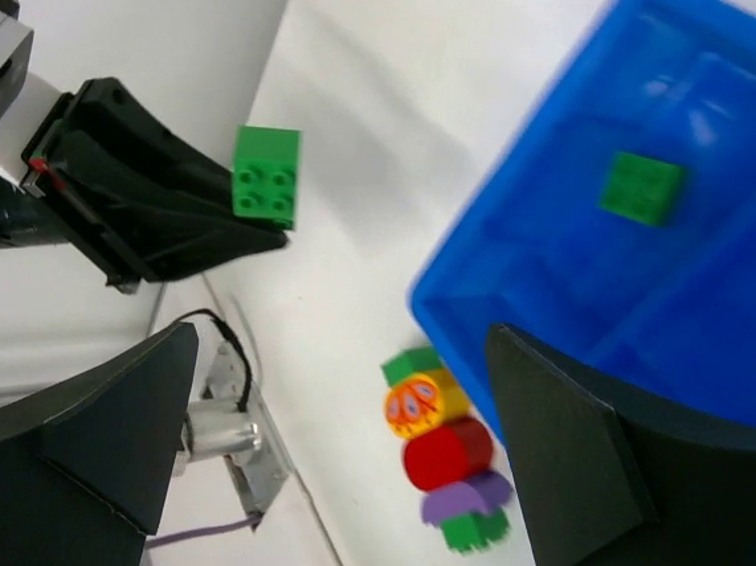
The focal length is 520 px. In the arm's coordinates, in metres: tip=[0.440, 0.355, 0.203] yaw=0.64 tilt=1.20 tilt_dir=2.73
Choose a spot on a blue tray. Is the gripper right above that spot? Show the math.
Blue tray: at (653, 304)
Spot straight below the gripper: (647, 314)
Gap right in the image ≈ 0.023 m
Gap up in the image ≈ 0.006 m
Image right, in the arm's axes = (cos(yaw), sin(yaw)) = (cos(0.64), sin(0.64)) = (0.802, 0.597)
Image up, in the arm's axes = (-sin(yaw), cos(yaw)) = (-0.597, 0.802)
Move = gap right · image right + gap up · image up = 0.023 · (0.802, 0.597) + 0.006 · (-0.597, 0.802) = (0.015, 0.019) m
Target = tip + move = (0.440, 0.355) + (0.015, 0.019) = (0.455, 0.374) m
Distance to move = √(0.015² + 0.019²) = 0.024 m
Lined up (within 0.02 m)? 0.024 ≥ 0.02, so no
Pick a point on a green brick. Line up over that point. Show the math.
Green brick: at (421, 360)
Spot straight below the gripper: (647, 314)
Gap right in the image ≈ -0.152 m
Gap up in the image ≈ -0.035 m
Image right, in the arm's axes = (cos(yaw), sin(yaw)) = (cos(0.64), sin(0.64)) = (0.802, 0.597)
Image up, in the arm's axes = (-sin(yaw), cos(yaw)) = (-0.597, 0.802)
Move = gap right · image right + gap up · image up = -0.152 · (0.802, 0.597) + (-0.035) · (-0.597, 0.802) = (-0.101, -0.119) m
Target = tip + move = (0.440, 0.355) + (-0.101, -0.119) = (0.339, 0.236) m
Distance to move = √((-0.101)² + (-0.119)²) = 0.156 m
Lined up before the move (within 0.02 m)? 0.156 ≥ 0.02, so no
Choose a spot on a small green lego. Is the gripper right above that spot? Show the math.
Small green lego: at (468, 533)
Spot straight below the gripper: (647, 314)
Gap right in the image ≈ -0.108 m
Gap up in the image ≈ -0.143 m
Image right, in the arm's axes = (cos(yaw), sin(yaw)) = (cos(0.64), sin(0.64)) = (0.802, 0.597)
Image up, in the arm's axes = (-sin(yaw), cos(yaw)) = (-0.597, 0.802)
Move = gap right · image right + gap up · image up = -0.108 · (0.802, 0.597) + (-0.143) · (-0.597, 0.802) = (-0.001, -0.179) m
Target = tip + move = (0.440, 0.355) + (-0.001, -0.179) = (0.439, 0.176) m
Distance to move = √((-0.001)² + (-0.179)²) = 0.179 m
Lined up (within 0.02 m)? 0.179 ≥ 0.02, so no
